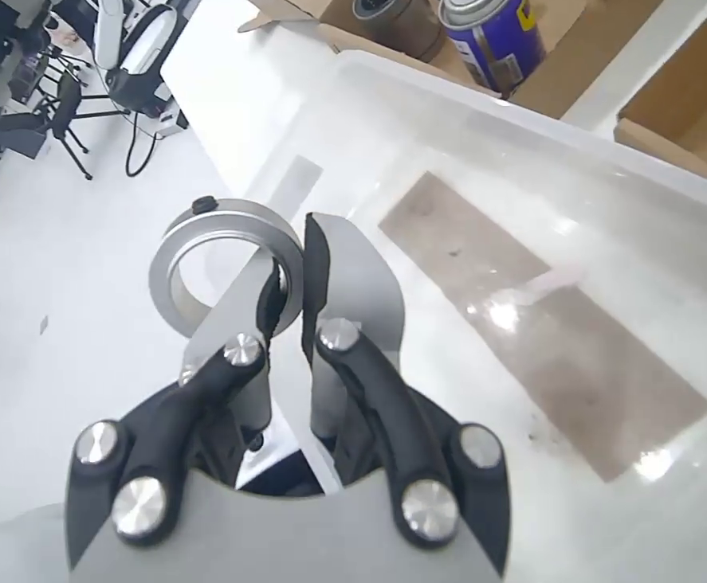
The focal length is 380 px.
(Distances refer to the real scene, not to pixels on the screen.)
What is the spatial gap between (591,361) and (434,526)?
20.2 centimetres

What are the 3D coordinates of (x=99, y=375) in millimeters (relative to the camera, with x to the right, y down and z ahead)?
(-1440, 495, 2029)

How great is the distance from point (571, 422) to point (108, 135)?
367.5 cm

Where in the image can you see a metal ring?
(232,216)

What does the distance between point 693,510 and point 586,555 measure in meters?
0.054

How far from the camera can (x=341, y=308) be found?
3.82 inches

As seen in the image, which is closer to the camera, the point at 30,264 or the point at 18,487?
the point at 18,487

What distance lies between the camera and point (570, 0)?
264 millimetres

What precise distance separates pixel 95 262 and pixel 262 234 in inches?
113.29

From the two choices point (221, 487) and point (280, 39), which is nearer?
point (221, 487)

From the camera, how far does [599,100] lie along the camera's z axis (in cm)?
24.8

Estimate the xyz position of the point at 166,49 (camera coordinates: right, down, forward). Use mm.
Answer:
(-1159, -1523, 2103)

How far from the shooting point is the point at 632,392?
213 mm

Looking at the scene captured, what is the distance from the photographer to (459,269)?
277 mm

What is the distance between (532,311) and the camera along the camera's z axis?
0.808 feet

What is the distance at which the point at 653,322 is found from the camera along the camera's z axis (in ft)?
0.702

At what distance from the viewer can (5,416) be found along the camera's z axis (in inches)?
100.06

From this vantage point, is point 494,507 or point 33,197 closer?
point 494,507
